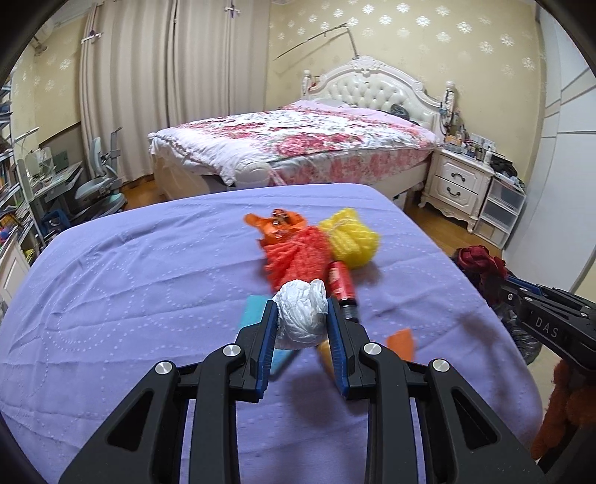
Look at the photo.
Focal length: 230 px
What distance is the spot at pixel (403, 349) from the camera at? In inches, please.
6.1 inches
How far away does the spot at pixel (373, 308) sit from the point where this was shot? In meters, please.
0.208 meters
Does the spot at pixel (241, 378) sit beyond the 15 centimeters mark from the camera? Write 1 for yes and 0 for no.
0
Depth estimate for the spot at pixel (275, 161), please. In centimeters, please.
63.3 centimeters
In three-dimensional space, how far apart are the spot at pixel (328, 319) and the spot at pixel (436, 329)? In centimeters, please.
14.6 centimeters
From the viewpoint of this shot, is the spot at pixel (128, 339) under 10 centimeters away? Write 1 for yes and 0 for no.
0
